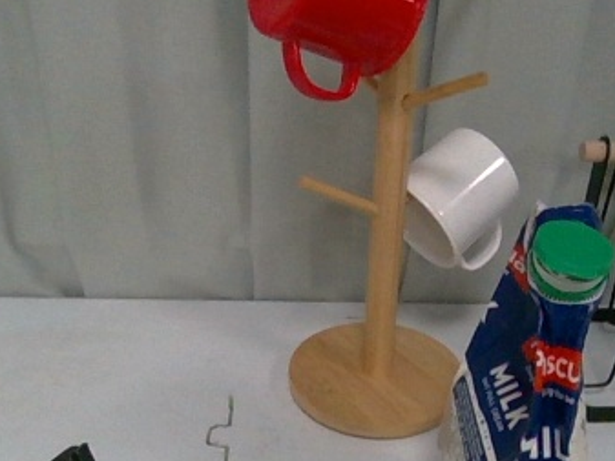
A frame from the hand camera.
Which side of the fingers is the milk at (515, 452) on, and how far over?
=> 7.2 cm to the right
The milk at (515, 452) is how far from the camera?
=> 29.3 cm
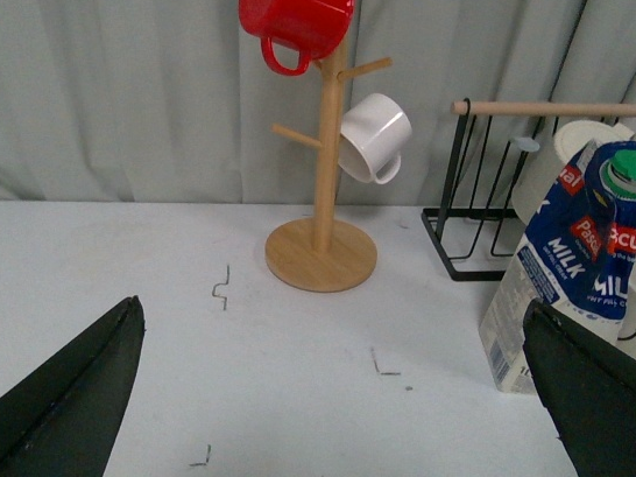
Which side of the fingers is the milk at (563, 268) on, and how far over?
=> 19.4 cm to the right
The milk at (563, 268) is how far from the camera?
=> 33.4 cm
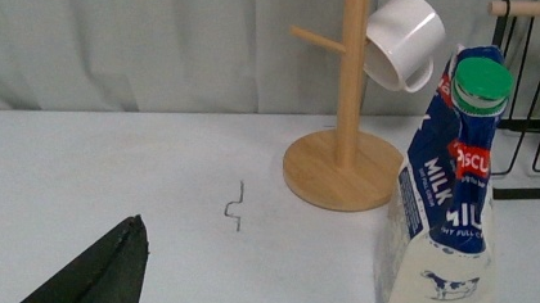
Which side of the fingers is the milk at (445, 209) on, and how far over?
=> 7.4 cm to the right
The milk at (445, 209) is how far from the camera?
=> 29.5 cm
